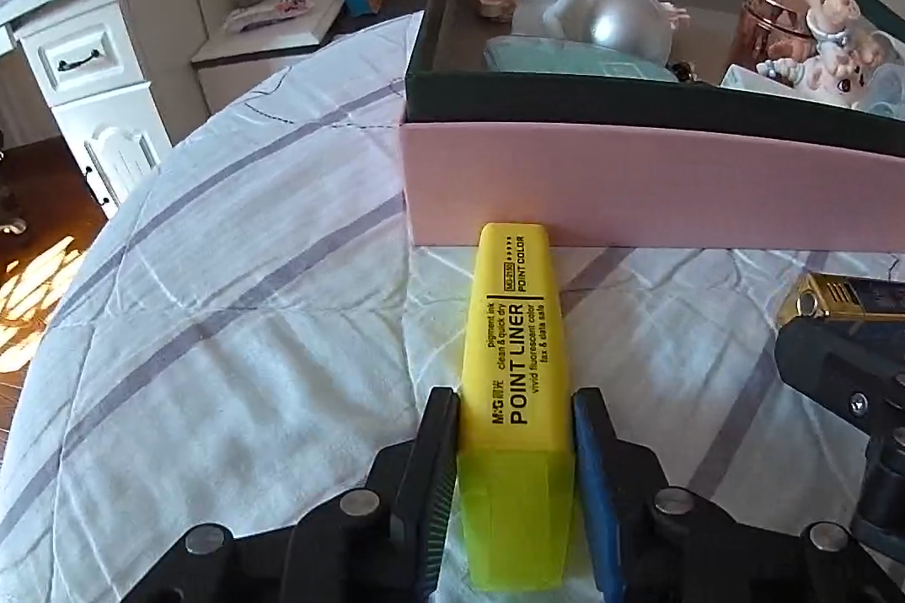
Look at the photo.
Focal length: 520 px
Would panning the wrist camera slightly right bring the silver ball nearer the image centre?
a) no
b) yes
b) yes
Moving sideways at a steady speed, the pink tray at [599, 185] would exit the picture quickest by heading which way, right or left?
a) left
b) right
b) right
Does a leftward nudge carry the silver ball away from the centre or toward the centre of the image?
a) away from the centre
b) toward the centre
b) toward the centre
